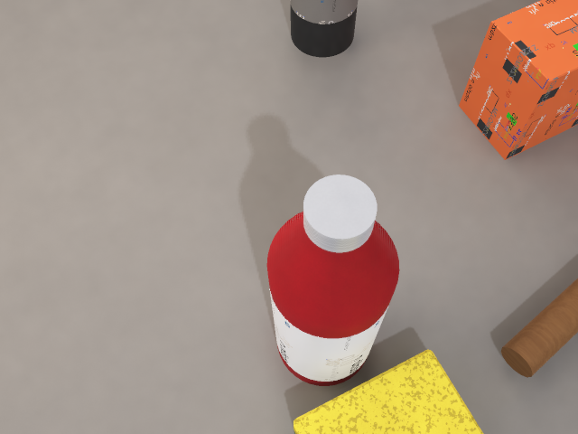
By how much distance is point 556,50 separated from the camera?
0.395 metres

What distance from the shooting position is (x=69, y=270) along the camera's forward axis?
1.403 feet

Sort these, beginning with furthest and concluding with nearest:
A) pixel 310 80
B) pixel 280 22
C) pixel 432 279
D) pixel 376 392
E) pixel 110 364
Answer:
pixel 280 22 > pixel 310 80 > pixel 432 279 > pixel 110 364 > pixel 376 392

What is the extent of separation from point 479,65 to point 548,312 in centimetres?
19.5

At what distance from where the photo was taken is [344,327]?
0.880 feet

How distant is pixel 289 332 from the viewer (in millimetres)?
303

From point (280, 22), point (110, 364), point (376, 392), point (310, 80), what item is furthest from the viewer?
point (280, 22)

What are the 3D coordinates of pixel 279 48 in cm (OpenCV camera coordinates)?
(-0.9, -15.8, 53.0)

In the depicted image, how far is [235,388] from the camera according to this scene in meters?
0.385

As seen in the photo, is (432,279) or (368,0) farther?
(368,0)

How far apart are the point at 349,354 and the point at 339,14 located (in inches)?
11.77

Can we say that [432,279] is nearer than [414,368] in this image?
No

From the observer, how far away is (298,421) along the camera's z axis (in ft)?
1.131

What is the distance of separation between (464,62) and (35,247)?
0.401 m

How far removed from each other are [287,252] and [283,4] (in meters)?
0.371

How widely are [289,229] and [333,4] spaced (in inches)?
10.76

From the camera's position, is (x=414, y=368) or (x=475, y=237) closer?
(x=414, y=368)

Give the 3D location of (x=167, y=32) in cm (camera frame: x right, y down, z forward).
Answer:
(-11.7, -17.7, 54.3)

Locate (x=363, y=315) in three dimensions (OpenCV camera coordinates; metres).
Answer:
(0.035, 0.046, 0.265)

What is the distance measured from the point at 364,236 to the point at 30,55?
1.437 ft

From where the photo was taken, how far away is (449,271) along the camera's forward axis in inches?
16.60

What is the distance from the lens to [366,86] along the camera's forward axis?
0.507 m

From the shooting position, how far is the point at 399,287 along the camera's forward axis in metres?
0.417
